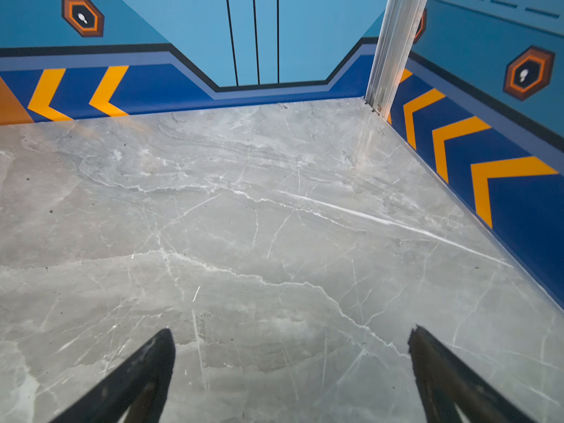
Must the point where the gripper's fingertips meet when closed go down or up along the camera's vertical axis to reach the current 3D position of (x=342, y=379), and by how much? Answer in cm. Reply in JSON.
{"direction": "down", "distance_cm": 5.6}

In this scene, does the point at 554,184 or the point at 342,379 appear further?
the point at 554,184

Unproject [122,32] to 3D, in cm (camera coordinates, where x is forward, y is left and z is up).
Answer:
(33.9, 22.4, 23.6)

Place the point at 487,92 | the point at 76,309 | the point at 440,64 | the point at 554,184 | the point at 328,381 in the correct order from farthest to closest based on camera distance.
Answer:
the point at 440,64 > the point at 487,92 > the point at 554,184 > the point at 76,309 > the point at 328,381

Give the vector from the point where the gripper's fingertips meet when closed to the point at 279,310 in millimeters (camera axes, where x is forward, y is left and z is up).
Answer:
(91, 5, -24)

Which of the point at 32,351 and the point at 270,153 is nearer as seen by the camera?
the point at 32,351

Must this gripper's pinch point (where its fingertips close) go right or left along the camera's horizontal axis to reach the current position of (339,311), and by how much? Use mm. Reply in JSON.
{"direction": "right", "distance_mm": 42}

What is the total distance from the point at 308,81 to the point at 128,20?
0.924 ft

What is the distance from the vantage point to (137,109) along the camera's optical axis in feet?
1.346

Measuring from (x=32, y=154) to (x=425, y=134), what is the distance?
0.556 metres

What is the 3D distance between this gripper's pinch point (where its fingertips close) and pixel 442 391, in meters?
0.054

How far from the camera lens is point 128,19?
0.330 metres

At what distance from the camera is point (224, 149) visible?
1.046 ft

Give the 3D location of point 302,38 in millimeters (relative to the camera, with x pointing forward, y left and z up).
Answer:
(382, -35, 267)

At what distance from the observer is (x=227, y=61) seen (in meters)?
0.386

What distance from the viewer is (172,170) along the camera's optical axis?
29.3 cm

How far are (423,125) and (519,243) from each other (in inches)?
8.15

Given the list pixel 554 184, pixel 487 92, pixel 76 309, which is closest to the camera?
pixel 76 309

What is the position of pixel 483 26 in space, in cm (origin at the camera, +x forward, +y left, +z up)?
(26.5, -24.0, 20.7)

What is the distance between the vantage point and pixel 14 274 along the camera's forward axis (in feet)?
0.679

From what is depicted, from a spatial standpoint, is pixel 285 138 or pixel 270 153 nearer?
pixel 270 153

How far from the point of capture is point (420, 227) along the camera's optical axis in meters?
0.237

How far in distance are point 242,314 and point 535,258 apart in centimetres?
32.0

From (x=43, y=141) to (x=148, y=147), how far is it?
0.463 feet

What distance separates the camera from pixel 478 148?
0.294 m

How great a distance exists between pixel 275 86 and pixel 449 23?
26.9 cm

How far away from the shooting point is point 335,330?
177mm
